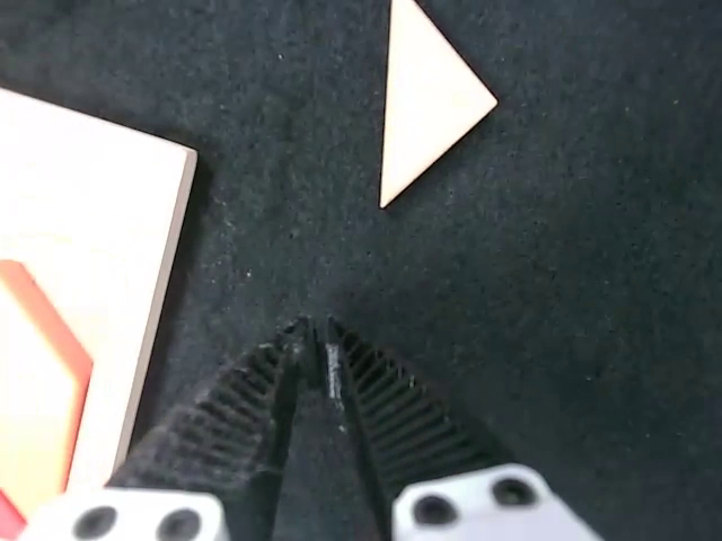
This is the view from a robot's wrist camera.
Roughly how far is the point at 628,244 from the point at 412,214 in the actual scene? 5.5 cm
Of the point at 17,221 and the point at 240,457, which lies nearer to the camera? the point at 240,457
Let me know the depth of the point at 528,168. 12.5 cm
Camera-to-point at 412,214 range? 12.7 cm
